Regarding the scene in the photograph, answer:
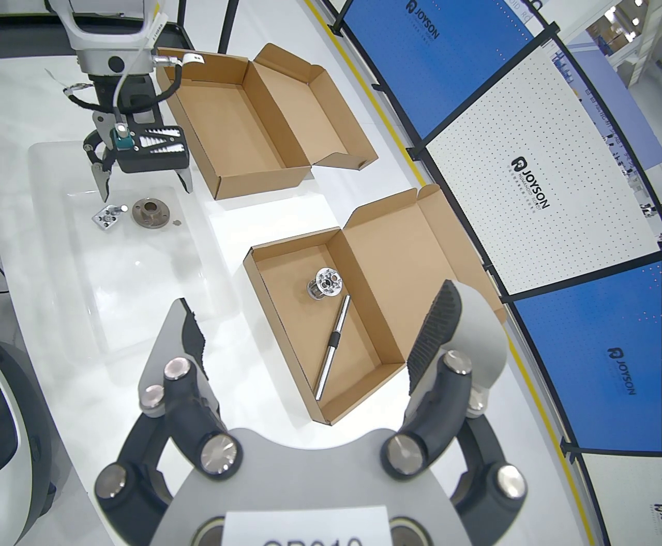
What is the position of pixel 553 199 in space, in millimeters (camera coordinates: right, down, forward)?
(1414, -443, 1434)

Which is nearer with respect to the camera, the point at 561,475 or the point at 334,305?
the point at 334,305

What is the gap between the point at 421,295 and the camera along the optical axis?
51.9cm

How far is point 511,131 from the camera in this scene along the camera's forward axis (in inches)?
56.97

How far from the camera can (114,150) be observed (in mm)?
227

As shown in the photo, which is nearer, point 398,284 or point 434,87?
point 398,284

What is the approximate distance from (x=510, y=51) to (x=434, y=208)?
162.1cm

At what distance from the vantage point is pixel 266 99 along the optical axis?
559mm

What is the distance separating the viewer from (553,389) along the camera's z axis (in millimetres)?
1722

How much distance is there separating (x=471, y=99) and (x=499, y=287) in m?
1.319

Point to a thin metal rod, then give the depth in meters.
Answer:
[333, 346], 0.474 meters

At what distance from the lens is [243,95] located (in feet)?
1.930

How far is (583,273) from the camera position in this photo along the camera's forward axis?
1454 mm

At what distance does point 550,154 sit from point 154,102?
195.5cm

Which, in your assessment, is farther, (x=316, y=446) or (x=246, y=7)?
(x=246, y=7)

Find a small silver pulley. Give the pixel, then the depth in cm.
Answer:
(325, 284), 47.0 cm

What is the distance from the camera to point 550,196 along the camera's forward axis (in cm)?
143.7

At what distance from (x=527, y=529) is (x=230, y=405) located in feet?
6.903

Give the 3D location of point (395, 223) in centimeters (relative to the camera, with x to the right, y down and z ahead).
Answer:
(15.4, -10.2, 53.5)

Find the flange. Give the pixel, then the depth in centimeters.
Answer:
(151, 211), 40.4 centimeters
